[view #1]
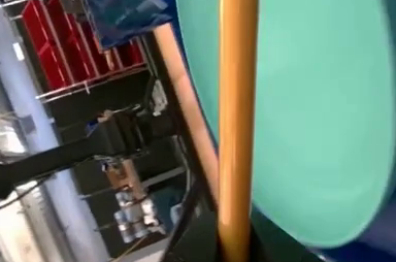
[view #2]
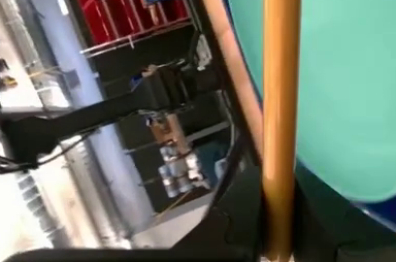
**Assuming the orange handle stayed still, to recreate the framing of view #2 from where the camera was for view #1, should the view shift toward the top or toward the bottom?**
toward the bottom

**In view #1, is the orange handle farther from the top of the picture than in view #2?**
yes

